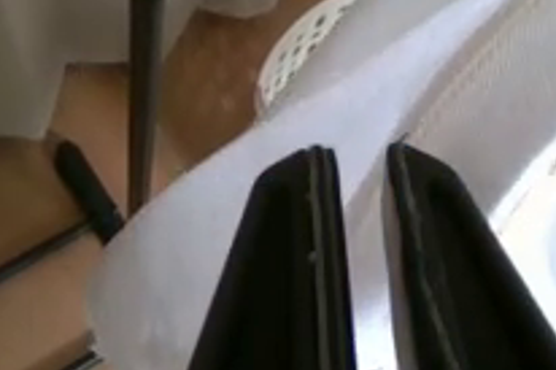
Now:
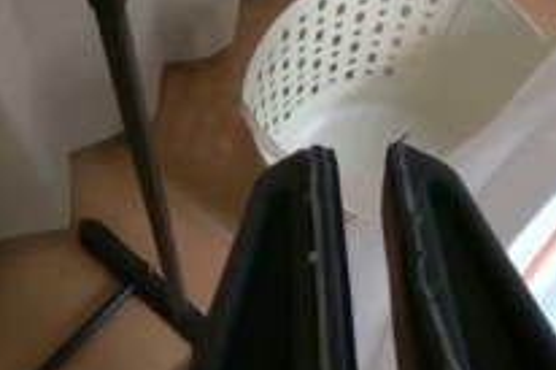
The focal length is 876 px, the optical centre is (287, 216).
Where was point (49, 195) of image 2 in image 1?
[31, 104]
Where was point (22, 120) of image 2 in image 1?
[28, 31]
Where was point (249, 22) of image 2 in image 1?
out of view
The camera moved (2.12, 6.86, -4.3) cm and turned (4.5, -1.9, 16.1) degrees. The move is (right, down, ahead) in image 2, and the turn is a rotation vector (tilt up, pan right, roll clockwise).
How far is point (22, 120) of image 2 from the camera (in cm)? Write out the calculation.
Match in image 1: (28, 31)
Lens distortion: small
Corrected for the turn = (28, 31) rotated by (-4.5, 1.9, -16.1) degrees = (31, 175)
Disparity in y = 175 - 120 = 55 px
Pixels from centre = 175 - 216 = -41 px
Depth = (focal length * move down - pixels from centre * move ahead) / disparity = (876 * 6.86 - (-41) * (-4.3)) / 55 = (6009.36 - 176.3) / 55 = 5833.06 / 55 = 106.1 cm
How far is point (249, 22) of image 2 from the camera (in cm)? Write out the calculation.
Match in image 1: out of view, so can't triangulate
Depth by eye: about 141.1 cm
